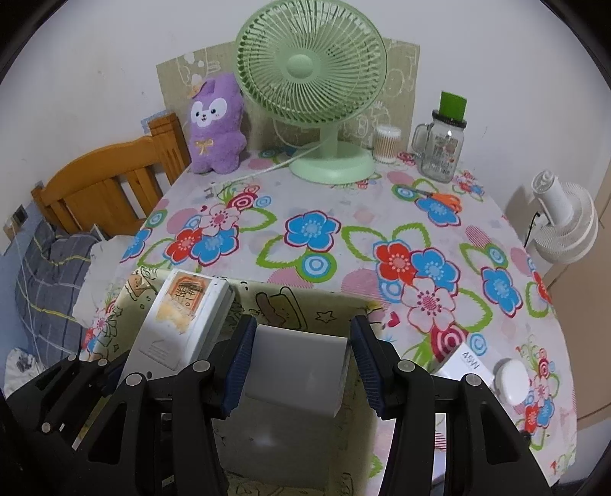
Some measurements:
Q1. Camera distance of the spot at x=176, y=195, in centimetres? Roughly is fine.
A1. Around 42 centimetres.

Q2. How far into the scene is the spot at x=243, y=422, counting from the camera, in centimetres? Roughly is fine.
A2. Around 16 centimetres.

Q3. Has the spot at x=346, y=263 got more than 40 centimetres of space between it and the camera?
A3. No.

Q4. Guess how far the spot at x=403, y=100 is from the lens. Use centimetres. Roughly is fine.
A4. Around 40 centimetres.

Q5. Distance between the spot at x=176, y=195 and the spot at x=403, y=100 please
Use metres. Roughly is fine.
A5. Around 0.53 metres.

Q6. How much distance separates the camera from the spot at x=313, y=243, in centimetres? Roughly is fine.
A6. Around 31 centimetres.

